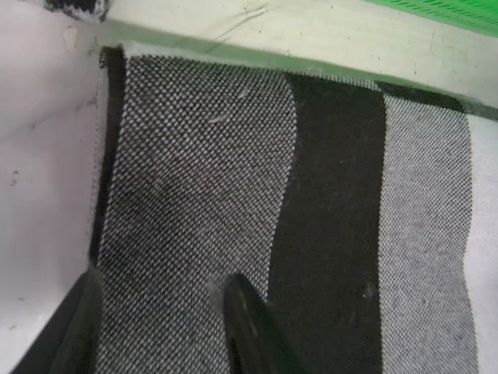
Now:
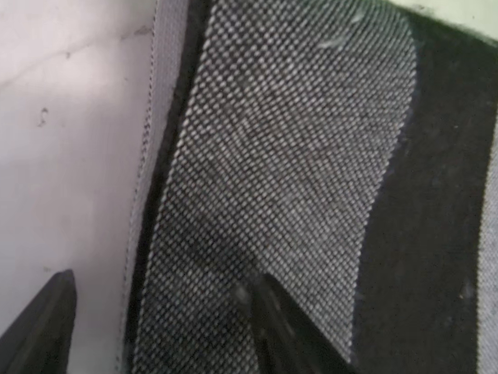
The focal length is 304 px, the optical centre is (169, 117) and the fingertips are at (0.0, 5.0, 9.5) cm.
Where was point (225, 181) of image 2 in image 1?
[151, 223]
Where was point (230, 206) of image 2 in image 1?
[158, 241]
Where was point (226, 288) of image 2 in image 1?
[159, 307]
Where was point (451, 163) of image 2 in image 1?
[343, 190]
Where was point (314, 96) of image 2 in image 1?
[210, 157]
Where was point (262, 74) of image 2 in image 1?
[165, 147]
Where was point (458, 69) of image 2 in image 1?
[338, 118]
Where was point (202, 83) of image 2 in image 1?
[121, 158]
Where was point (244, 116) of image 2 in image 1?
[157, 177]
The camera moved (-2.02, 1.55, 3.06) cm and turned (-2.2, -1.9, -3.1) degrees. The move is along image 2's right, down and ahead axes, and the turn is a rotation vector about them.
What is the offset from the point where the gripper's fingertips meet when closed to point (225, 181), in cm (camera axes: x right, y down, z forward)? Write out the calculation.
Match in image 1: (151, 223)
Lens distortion: small
With the camera's turn undone = (151, 223) rotated by (2.2, 1.9, 3.1) degrees = (156, 209)
Disparity in x = 156 − 225 = -69 px
Pixels from centre = 156 − 169 = -13 px
Depth = (focal length × move right − pixels from centre × move ahead) ÷ disparity = (304 × (-2.02) − (-13) × 3.06) ÷ (-69) = (-614.08 − (-39.78)) ÷ (-69) = -574.3 ÷ (-69) = 8.3 cm
Right of the camera ≈ 1.5 cm
Down from the camera ≈ 1.6 cm
From the fingertips = (right, down, depth) − fingertips = (1.5, 1.6, 8.3) − (0.0, 5.0, 9.5) = (1.5, -3.4, -1.2) cm
If I closed now, would that point be between the fingertips? no
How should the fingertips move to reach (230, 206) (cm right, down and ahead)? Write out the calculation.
Match in image 1: (158, 241)
Lens distortion: small
With the camera's turn undone = (158, 241) rotated by (2.2, 1.9, 3.1) degrees = (162, 227)
Disparity in x = 162 − 230 = -68 px
Pixels from centre = 162 − 169 = -7 px
Depth = (focal length × move right − pixels from centre × move ahead) ÷ disparity = (304 × (-2.02) − (-7) × 3.06) ÷ (-68) = (-614.08 − (-21.42)) ÷ (-68) = -592.66 ÷ (-68) = 8.7 cm
Right of the camera ≈ 1.8 cm
Down from the camera ≈ 2.4 cm
From the fingertips = (right, down, depth) − fingertips = (1.8, 2.4, 8.7) − (0.0, 5.0, 9.5) = (1.8, -2.6, -0.8) cm
If I closed now, would that point be between the fingertips? no
